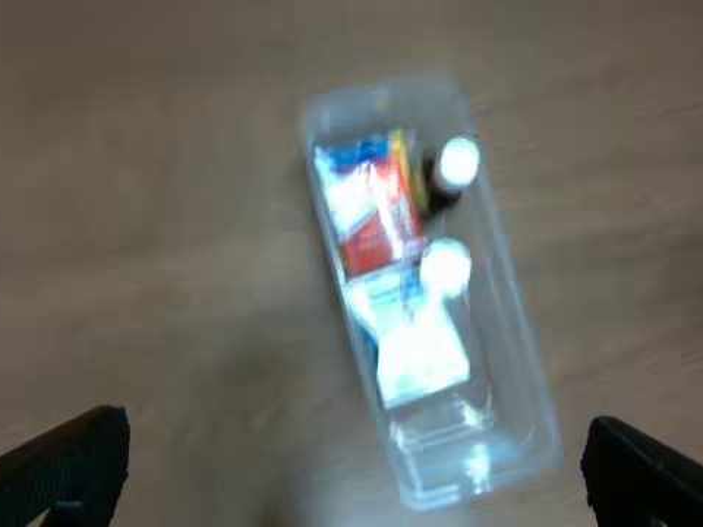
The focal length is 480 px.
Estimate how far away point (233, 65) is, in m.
0.47
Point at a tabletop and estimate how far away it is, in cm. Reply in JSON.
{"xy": [106, 192], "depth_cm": 45.2}
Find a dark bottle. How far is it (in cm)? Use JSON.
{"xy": [454, 164], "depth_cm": 35.3}
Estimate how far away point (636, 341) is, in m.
0.47
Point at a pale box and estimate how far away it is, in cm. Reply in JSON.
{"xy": [419, 356], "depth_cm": 44.0}
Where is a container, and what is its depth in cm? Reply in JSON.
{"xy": [507, 337], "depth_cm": 46.6}
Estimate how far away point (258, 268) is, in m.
0.46
